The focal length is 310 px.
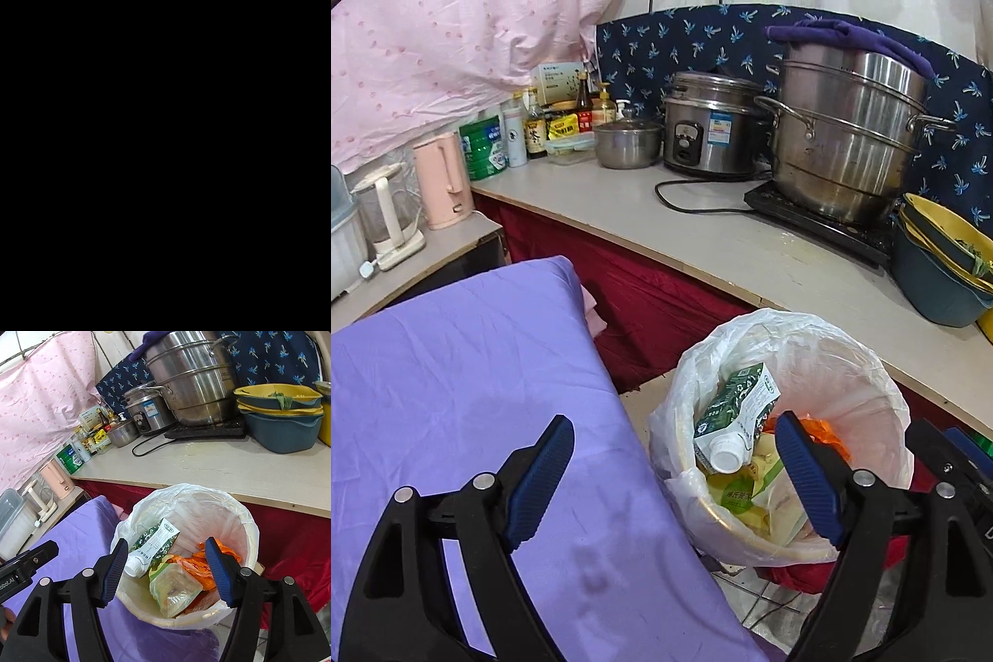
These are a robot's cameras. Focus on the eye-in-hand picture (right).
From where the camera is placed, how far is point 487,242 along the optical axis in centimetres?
62.1

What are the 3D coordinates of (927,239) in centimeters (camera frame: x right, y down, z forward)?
(37.4, -13.1, 30.9)

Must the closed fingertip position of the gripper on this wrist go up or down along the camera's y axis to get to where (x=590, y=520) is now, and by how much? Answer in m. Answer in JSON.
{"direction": "down", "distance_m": 0.120}

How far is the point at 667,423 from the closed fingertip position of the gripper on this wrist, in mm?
138

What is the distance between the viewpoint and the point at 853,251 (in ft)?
1.497

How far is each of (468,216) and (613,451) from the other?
75.5 cm

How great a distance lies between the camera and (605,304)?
755 millimetres

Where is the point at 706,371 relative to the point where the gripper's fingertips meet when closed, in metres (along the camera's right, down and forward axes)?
(0.037, 0.002, 0.153)

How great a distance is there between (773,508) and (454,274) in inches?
28.51

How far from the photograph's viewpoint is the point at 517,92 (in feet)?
2.500

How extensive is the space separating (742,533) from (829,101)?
1.801 ft

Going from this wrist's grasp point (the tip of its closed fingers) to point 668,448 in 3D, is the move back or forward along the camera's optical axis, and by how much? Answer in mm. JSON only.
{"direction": "forward", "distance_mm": 119}

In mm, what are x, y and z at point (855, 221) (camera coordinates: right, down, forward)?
(333, -191, 446)

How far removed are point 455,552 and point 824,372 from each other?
437 millimetres

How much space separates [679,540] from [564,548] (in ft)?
0.308

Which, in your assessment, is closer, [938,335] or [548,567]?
[548,567]

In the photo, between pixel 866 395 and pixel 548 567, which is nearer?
pixel 548 567

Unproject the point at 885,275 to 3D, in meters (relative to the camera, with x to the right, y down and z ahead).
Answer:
(0.383, -0.096, 0.433)

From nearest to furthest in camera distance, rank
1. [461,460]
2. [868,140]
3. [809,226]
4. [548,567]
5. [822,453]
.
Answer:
[822,453]
[548,567]
[461,460]
[868,140]
[809,226]

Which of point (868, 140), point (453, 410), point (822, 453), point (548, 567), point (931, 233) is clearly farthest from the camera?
point (868, 140)

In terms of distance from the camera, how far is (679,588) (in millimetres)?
180

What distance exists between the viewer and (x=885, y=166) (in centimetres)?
35.3

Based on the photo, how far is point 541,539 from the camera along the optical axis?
20.0 cm

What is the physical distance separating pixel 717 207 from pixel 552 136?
2.182 feet

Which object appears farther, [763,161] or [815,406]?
[763,161]

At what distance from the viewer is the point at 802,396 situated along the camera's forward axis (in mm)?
382

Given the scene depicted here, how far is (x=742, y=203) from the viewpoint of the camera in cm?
57.6
